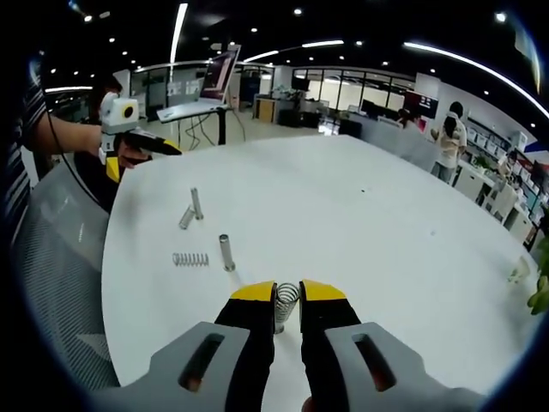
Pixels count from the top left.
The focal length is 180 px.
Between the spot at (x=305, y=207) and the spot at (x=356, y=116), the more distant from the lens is the spot at (x=356, y=116).
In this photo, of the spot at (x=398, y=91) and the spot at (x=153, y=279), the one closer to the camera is the spot at (x=153, y=279).
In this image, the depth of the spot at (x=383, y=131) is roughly 97.0 cm.
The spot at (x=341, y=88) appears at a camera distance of 486.4 cm.
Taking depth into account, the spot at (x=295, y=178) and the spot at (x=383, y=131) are 88.3 cm apart.
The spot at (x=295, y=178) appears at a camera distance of 46.3 cm.
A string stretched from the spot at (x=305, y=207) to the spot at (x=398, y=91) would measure 602.2 cm.
